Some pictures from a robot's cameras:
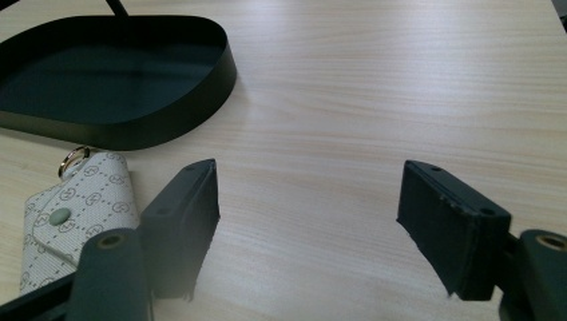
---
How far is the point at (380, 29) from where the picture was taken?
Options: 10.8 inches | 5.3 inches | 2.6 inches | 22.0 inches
10.8 inches

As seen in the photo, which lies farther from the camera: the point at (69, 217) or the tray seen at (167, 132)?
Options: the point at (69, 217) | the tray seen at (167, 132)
the tray seen at (167, 132)

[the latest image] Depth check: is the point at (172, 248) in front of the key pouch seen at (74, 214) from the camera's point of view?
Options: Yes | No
Yes

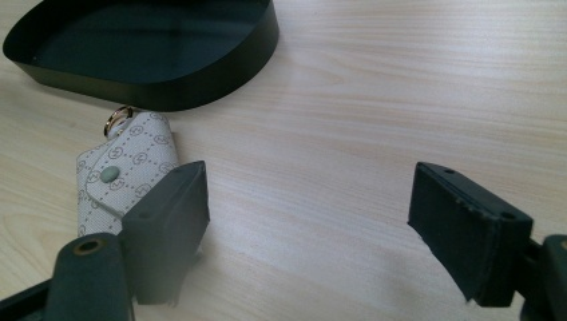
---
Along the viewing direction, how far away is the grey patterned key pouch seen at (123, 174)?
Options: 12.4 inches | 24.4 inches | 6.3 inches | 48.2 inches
6.3 inches

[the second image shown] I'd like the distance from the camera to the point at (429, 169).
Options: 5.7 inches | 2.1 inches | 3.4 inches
3.4 inches

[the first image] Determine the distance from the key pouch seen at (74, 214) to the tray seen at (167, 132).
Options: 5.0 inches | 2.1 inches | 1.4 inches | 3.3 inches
3.3 inches

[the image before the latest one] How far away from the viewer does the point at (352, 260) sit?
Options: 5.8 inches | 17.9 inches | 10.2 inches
5.8 inches

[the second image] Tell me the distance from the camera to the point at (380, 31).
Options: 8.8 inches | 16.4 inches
8.8 inches

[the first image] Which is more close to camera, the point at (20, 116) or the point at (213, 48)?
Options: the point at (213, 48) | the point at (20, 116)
the point at (20, 116)

